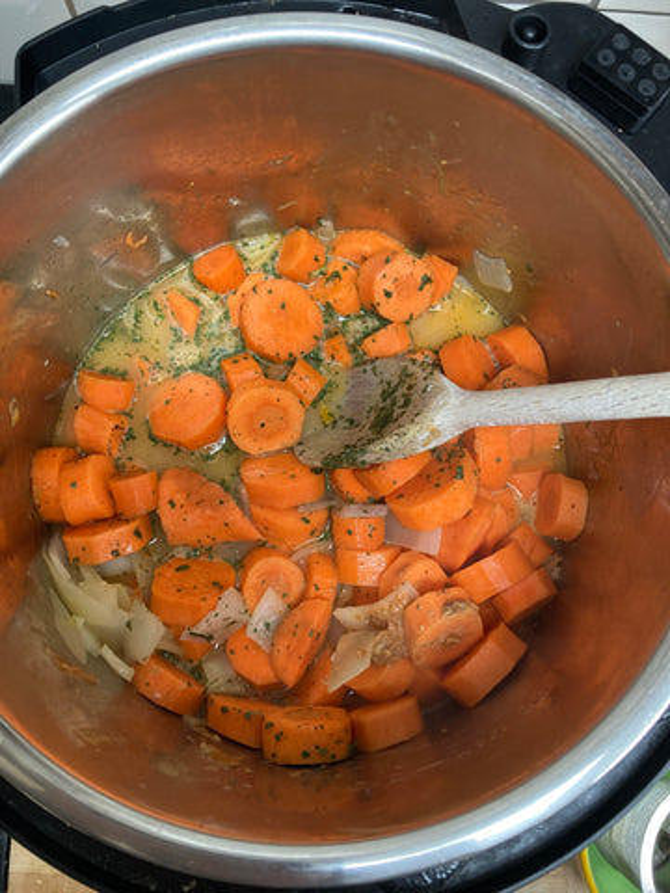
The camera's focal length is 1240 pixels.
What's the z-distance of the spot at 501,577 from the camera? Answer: 45.5 cm
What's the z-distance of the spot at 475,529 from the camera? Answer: 45.7 cm
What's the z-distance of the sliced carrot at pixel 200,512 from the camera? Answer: 46.1 cm
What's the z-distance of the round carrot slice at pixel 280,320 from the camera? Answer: 49.0 cm
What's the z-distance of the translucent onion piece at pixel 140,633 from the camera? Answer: 45.1 cm
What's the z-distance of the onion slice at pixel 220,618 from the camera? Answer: 45.9 cm
